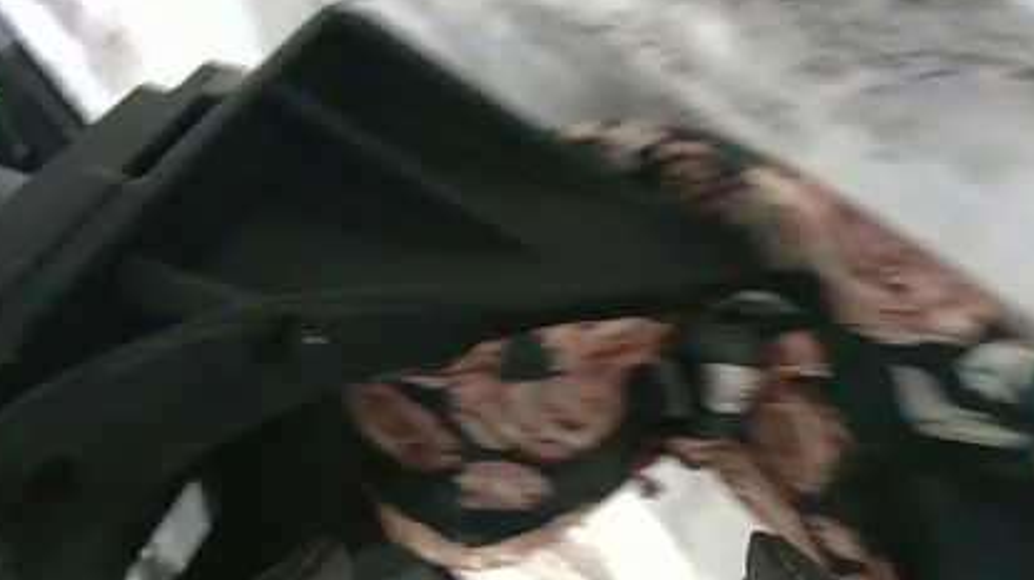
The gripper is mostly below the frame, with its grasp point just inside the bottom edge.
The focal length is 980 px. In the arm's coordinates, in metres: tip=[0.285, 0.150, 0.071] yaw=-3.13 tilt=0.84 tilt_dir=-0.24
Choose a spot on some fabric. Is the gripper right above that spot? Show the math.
Fabric: at (865, 397)
Spot straight below the gripper: (745, 423)
Error right in the picture ≈ 0.017 m
Error up in the picture ≈ 0.011 m
Picture right, in the arm's axes = (cos(yaw), sin(yaw)) = (cos(-3.13), sin(-3.13)) = (-1.000, -0.012)
Picture up, in the arm's axes = (-sin(yaw), cos(yaw)) = (0.012, -1.000)
Move = error right × picture right + error up × picture up = 0.017 × (-1.000, -0.012) + 0.011 × (0.012, -1.000) = (-0.017, -0.011) m
Goal = tip + move = (0.285, 0.150) + (-0.017, -0.011) = (0.268, 0.139) m
Length of the move = √((-0.017)² + (-0.011)²) = 0.02025 m
Lined up (within 0.02 m)? 0.02025 ≥ 0.02, so no
